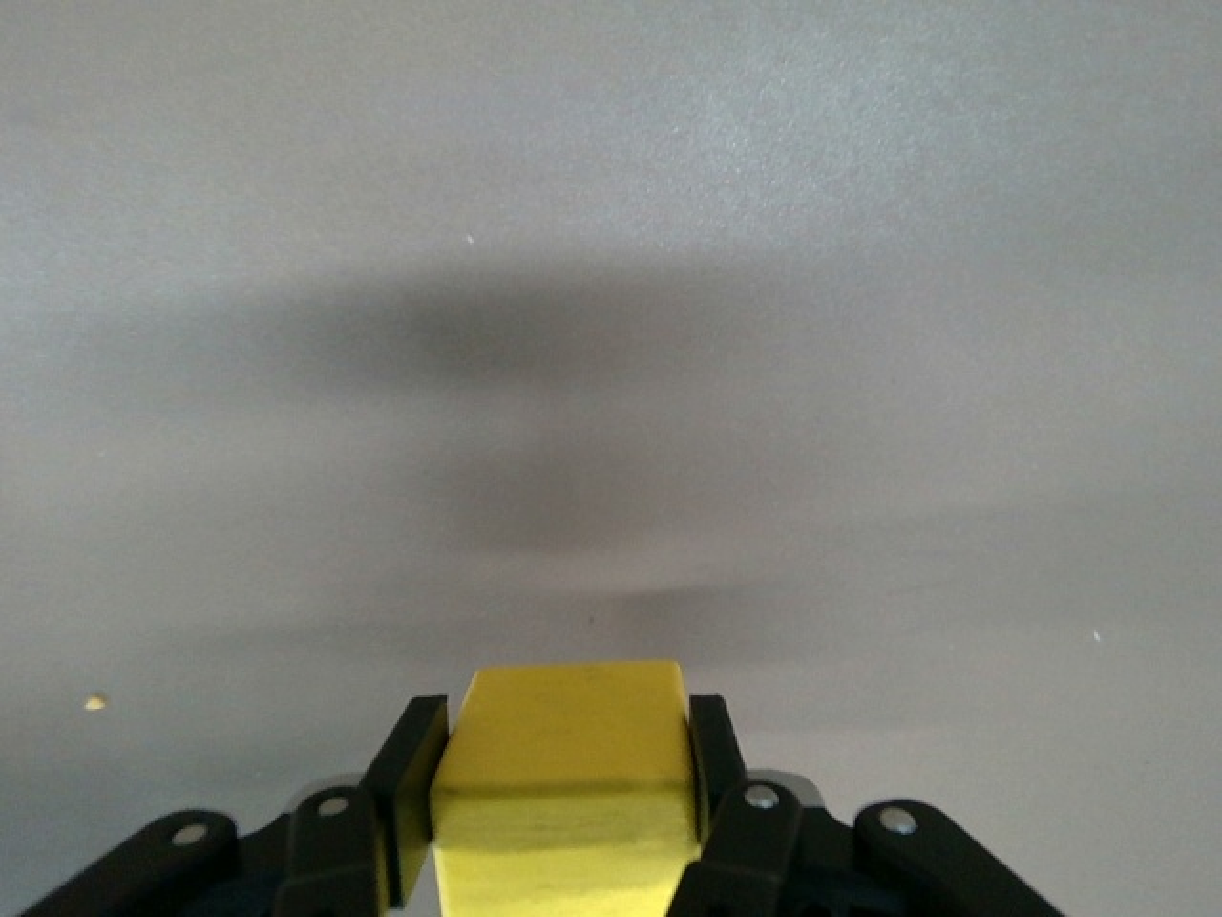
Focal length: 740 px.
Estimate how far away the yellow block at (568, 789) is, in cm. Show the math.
Physical span: about 4.6 cm
Edge pixels: (430, 789), (695, 789)
Span in pixels = 695 - 430 = 265 px
Depth = focal length * physical span / span in pixels = 740 * 4.6 / 265 = 12.8 cm
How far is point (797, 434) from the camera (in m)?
0.203
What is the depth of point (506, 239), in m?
0.191
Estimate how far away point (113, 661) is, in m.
0.234
